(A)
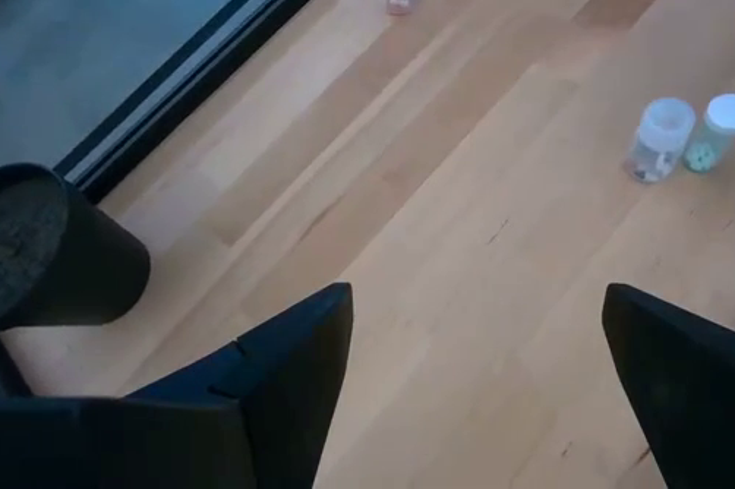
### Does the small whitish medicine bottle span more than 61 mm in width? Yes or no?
no

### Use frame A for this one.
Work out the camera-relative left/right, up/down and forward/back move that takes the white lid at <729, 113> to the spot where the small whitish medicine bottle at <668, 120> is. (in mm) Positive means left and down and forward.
36, 3, 6

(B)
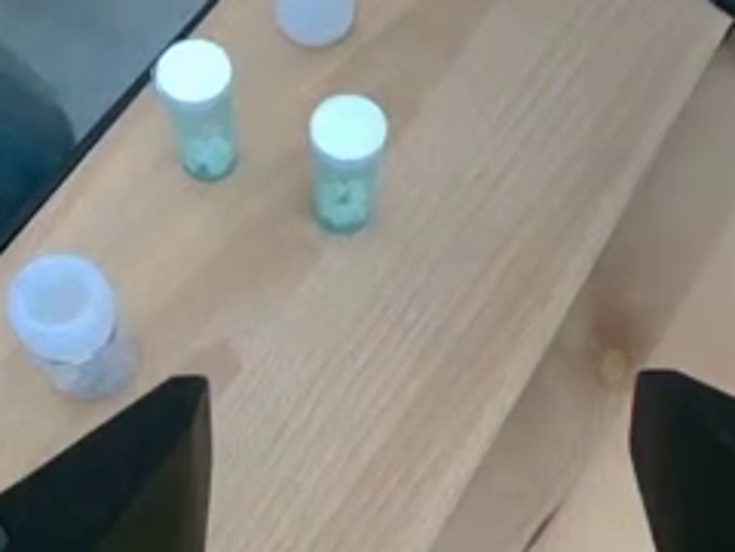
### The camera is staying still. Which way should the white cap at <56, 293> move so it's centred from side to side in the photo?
right

